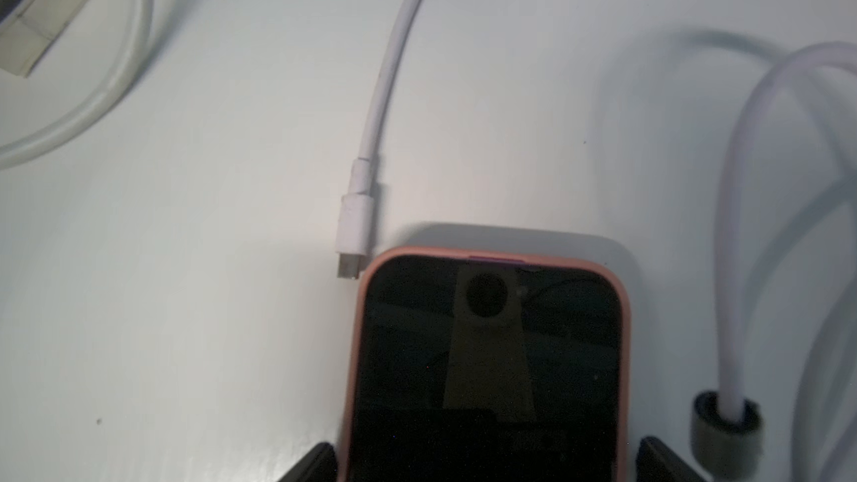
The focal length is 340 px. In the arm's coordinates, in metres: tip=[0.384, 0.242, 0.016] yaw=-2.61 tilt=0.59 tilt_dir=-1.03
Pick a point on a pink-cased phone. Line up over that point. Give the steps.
Pink-cased phone: pixel (486, 365)
Spot straight below the gripper: (480, 453)
Offset right in the picture ≈ 0.001 m
Offset up in the picture ≈ 0.024 m
Picture right, in the arm's axes = (cos(yaw), sin(yaw)) = (cos(-2.61), sin(-2.61)) = (-0.862, -0.507)
Picture up, in the arm's axes = (-sin(yaw), cos(yaw)) = (0.507, -0.862)
Move = offset right × picture right + offset up × picture up = 0.001 × (-0.862, -0.507) + 0.024 × (0.507, -0.862) = (0.011, -0.021) m
Target = tip + move = (0.384, 0.242) + (0.011, -0.021) = (0.395, 0.221) m
Distance to move = √(0.011² + (-0.021)²) = 0.024 m
Lined up to begin with (within 0.02 m)? 0.024 ≥ 0.02, so no
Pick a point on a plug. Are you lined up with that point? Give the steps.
Plug: pixel (354, 221)
Spot straight below the gripper: (480, 453)
Offset right in the picture ≈ -0.039 m
Offset up in the picture ≈ 0.062 m
Picture right, in the arm's axes = (cos(yaw), sin(yaw)) = (cos(-2.61), sin(-2.61)) = (-0.862, -0.507)
Picture up, in the arm's axes = (-sin(yaw), cos(yaw)) = (0.507, -0.862)
Move = offset right × picture right + offset up × picture up = -0.039 × (-0.862, -0.507) + 0.062 × (0.507, -0.862) = (0.065, -0.034) m
Target = tip + move = (0.384, 0.242) + (0.065, -0.034) = (0.449, 0.208) m
Distance to move = √(0.065² + (-0.034)²) = 0.073 m
Lined up (within 0.02 m)? 0.073 ≥ 0.02, so no
